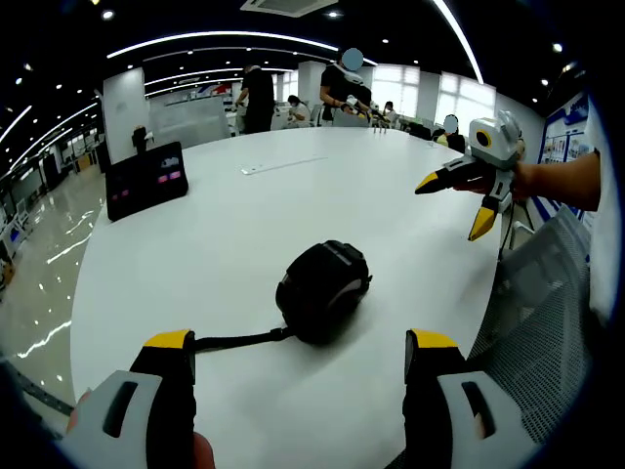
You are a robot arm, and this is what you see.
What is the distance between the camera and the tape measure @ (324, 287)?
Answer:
Close to 0.149 metres.
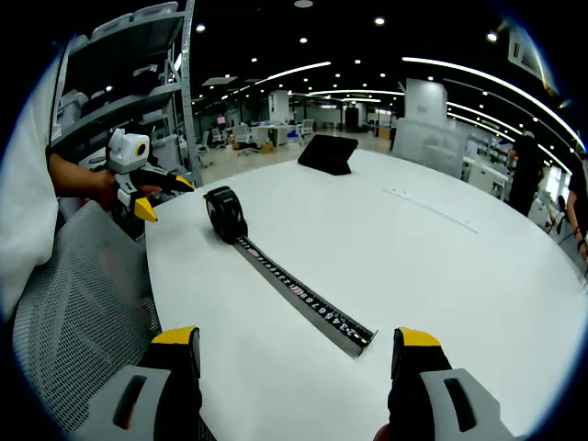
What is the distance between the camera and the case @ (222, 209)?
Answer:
Close to 0.291 metres.
